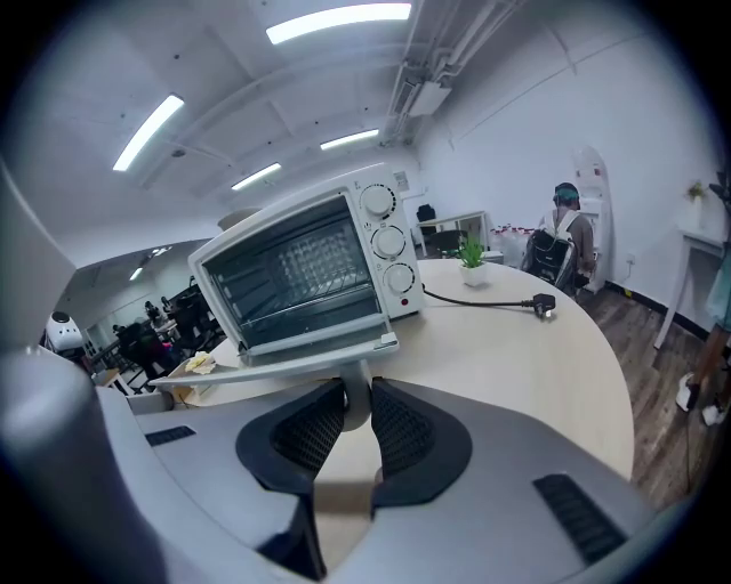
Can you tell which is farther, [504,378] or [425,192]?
[425,192]

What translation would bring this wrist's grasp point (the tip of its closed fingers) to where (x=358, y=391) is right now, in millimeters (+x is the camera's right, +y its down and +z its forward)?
(4, 9, -5)

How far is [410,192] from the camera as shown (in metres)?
4.07

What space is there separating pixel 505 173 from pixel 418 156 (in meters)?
2.73

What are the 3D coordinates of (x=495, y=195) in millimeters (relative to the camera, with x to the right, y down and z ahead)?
(2034, -1505, 2047)

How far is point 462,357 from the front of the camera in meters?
0.20

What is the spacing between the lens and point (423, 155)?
3421 millimetres

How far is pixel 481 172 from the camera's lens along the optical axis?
6.915 feet

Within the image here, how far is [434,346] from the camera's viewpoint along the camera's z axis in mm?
238

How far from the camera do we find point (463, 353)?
207mm

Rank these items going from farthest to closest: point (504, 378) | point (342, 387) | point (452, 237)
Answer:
1. point (452, 237)
2. point (504, 378)
3. point (342, 387)

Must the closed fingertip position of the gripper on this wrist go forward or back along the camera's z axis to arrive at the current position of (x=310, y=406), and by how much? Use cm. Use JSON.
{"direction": "back", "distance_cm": 3.1}

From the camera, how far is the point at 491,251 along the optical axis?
76.30 inches

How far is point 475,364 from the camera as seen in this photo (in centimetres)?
18.2

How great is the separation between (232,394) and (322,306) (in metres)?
0.29

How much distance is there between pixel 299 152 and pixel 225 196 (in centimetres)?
229.4

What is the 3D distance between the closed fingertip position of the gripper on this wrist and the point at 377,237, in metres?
0.20

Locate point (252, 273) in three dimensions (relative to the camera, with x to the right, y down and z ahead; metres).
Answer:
(-0.298, -0.057, 0.426)

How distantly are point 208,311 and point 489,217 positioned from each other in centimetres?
482.7

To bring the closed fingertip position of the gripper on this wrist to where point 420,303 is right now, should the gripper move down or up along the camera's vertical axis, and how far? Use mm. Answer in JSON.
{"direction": "up", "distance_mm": 35}

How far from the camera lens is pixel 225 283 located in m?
0.33

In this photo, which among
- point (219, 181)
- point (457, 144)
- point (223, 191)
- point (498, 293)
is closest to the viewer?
point (498, 293)

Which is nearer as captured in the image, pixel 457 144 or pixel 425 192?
pixel 457 144

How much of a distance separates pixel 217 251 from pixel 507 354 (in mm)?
484

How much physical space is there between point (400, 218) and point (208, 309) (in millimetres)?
3200

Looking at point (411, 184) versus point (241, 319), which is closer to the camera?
point (241, 319)

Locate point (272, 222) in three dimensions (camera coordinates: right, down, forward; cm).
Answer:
(-14.4, -11.4, 25.0)
